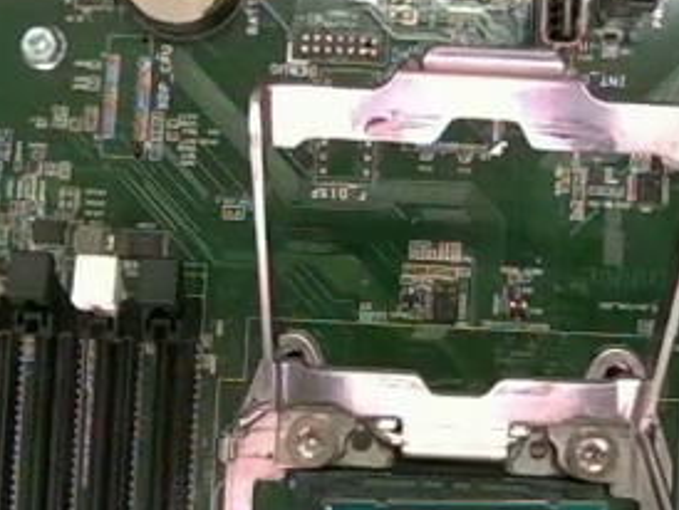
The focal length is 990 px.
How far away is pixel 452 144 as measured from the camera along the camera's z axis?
16.9cm

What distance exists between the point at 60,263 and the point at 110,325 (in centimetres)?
1.5

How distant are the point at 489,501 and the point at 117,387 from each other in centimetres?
6.5

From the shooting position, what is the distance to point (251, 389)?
0.557 ft

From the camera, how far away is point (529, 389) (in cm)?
16.6

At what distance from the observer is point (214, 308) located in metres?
0.172

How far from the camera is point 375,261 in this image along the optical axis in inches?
6.70

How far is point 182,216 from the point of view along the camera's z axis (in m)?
0.172

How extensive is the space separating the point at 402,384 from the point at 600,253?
1.61 inches

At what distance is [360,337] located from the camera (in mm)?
170

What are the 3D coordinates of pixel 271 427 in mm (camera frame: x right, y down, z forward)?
(-11, 29, 168)

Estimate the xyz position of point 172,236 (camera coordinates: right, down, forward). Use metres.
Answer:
(-0.029, -0.003, 0.172)

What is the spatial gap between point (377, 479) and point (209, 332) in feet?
0.125

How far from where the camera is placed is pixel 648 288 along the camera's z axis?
16.7 cm

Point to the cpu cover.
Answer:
[484,112]
